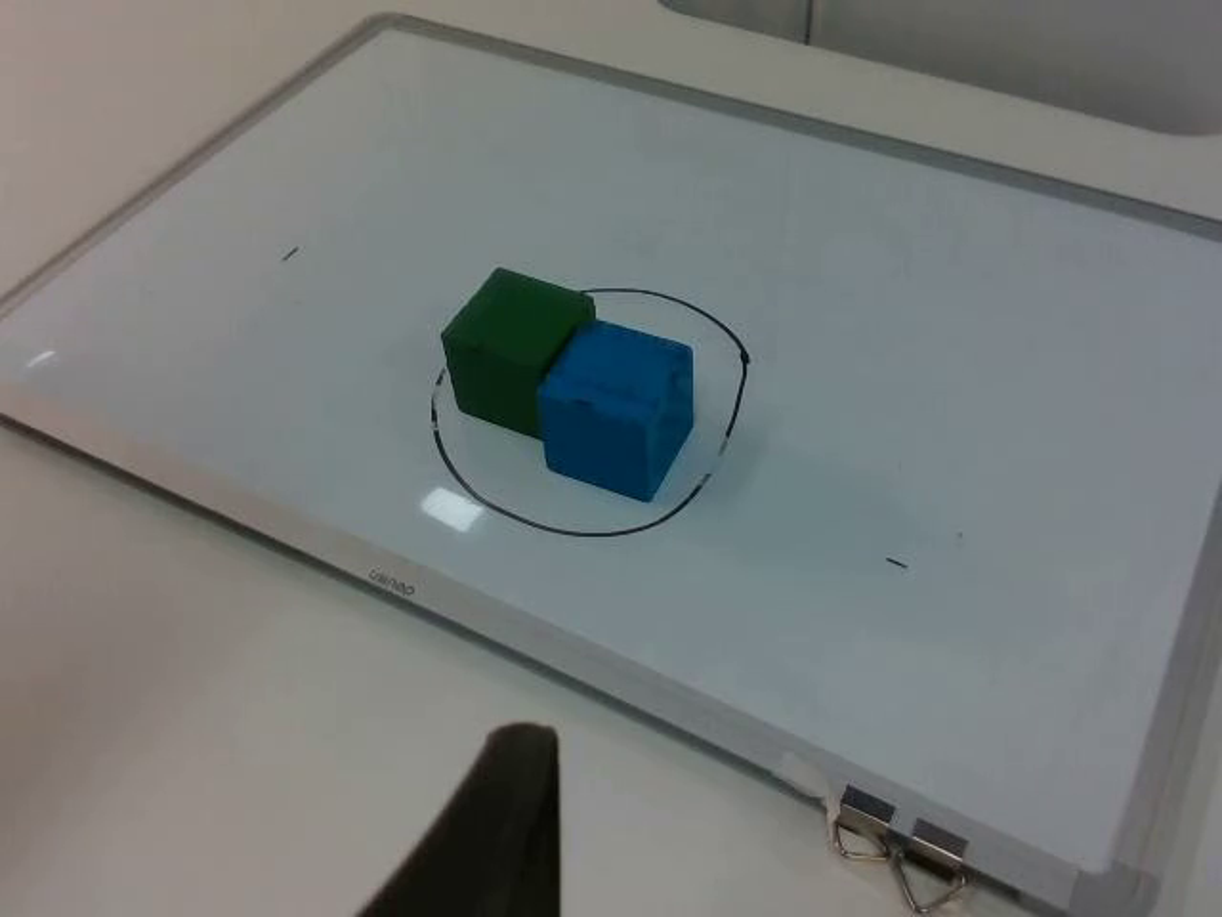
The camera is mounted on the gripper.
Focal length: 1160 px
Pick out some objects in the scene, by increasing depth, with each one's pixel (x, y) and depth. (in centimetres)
metal binder clip: [942, 853], 38.6 cm
metal binder clip: [869, 816], 39.6 cm
blue cube: [615, 407], 45.9 cm
whiteboard: [946, 545], 47.2 cm
green cube: [499, 348], 48.7 cm

